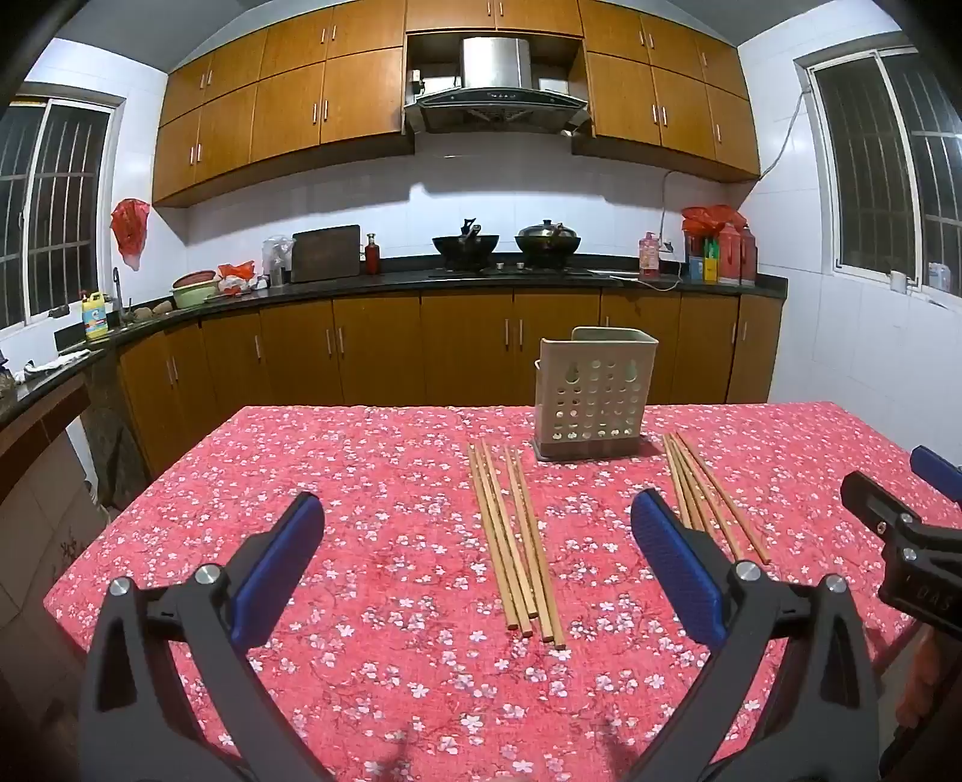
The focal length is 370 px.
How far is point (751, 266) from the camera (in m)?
1.622
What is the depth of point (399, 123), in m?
1.341
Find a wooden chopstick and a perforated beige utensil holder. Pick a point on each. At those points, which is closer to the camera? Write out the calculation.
Wooden chopstick: pixel (736, 511), depth ≈ 29.5 cm
Perforated beige utensil holder: pixel (593, 378), depth ≈ 38.4 cm
Compare the depths: 29.5 < 38.4
Closer to the camera: wooden chopstick
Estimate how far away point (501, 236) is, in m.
1.890
